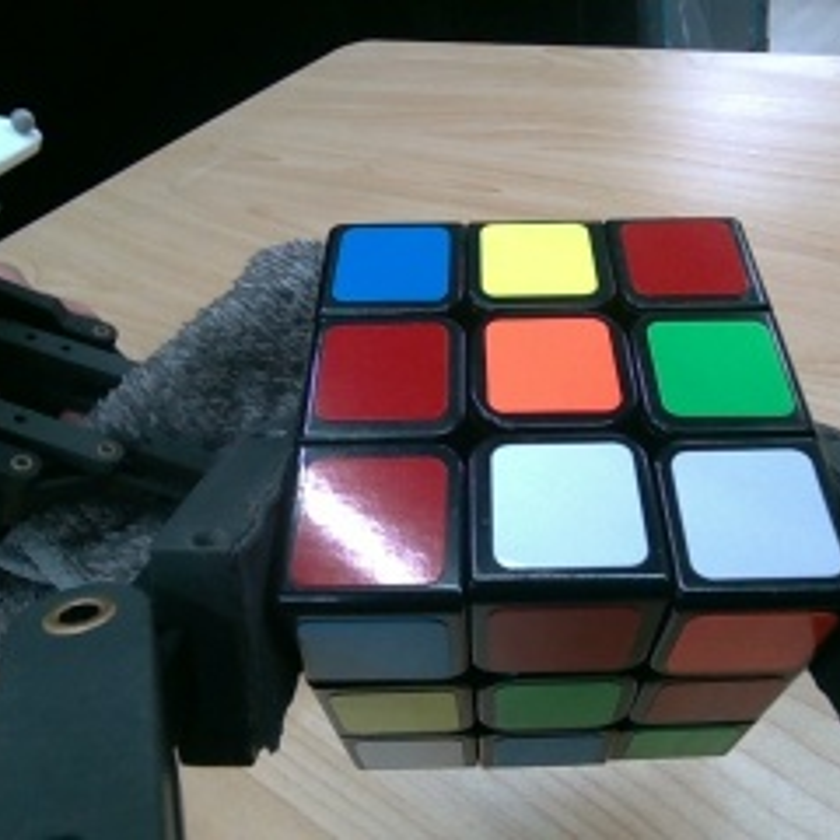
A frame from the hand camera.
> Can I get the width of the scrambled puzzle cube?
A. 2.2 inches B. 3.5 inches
A
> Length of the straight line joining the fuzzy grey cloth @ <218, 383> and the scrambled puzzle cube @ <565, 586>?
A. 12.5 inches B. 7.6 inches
B
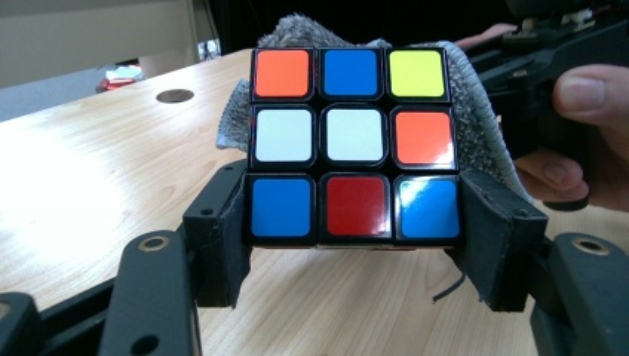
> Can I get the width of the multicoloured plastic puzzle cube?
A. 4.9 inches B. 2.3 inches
B
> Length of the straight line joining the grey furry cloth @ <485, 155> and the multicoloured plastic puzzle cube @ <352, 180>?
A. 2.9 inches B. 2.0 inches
A
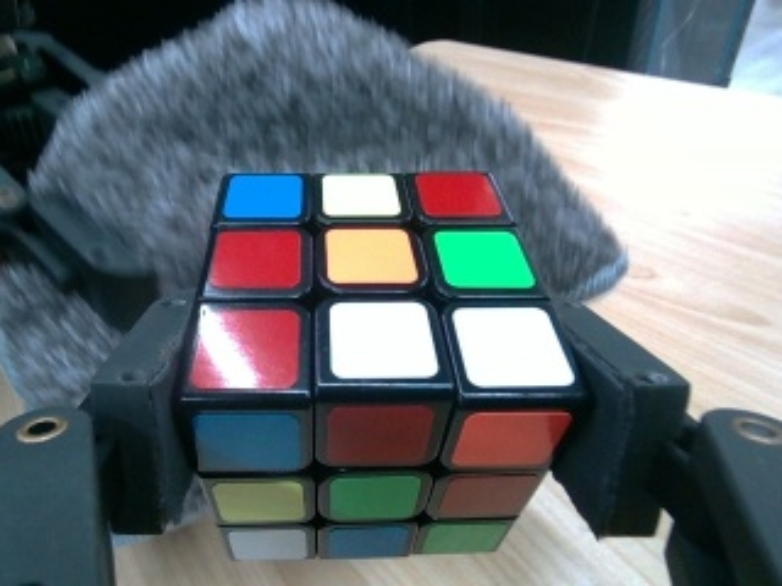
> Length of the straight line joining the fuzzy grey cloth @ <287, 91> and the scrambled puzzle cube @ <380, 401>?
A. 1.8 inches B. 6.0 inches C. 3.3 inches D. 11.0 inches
C
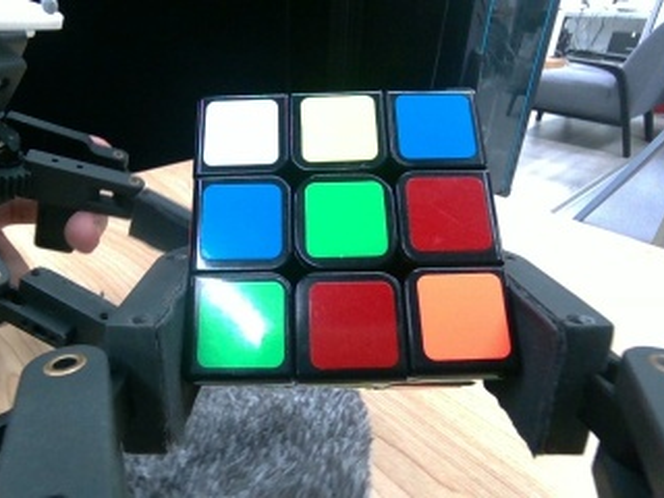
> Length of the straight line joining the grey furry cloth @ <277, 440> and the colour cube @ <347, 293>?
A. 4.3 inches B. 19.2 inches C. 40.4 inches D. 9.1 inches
A
